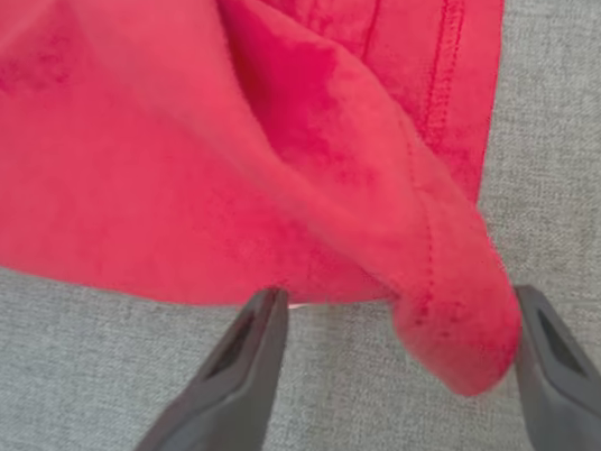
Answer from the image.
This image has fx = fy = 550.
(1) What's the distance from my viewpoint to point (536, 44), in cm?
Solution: approximately 14.1cm
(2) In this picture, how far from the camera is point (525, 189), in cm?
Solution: approximately 13.0cm
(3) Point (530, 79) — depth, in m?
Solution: approximately 0.138m
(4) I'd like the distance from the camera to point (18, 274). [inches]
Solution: approximately 6.7in
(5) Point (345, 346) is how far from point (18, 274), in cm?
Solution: approximately 9.7cm
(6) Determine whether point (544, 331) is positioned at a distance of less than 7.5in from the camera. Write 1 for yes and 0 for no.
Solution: 1
